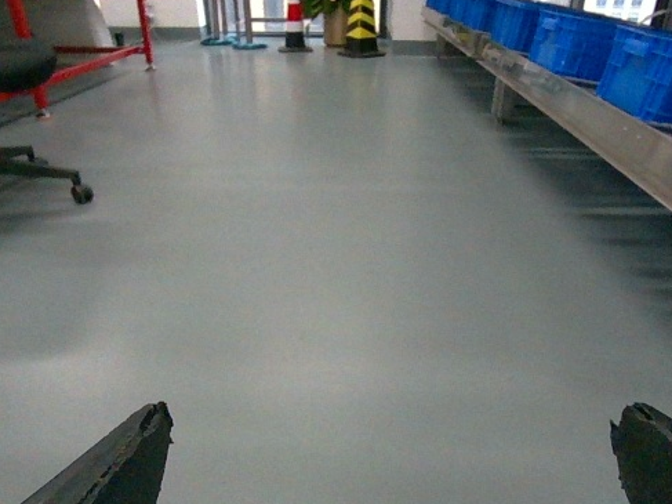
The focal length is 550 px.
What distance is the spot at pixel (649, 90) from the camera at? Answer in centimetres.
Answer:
114.9 cm
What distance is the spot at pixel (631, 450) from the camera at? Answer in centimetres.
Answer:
9.1 cm
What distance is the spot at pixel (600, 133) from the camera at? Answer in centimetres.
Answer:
122.2 cm
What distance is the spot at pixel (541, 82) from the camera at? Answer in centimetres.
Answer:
159.9 cm
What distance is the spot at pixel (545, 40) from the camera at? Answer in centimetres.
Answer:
163.0 cm
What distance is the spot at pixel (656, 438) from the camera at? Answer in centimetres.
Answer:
8.3 cm
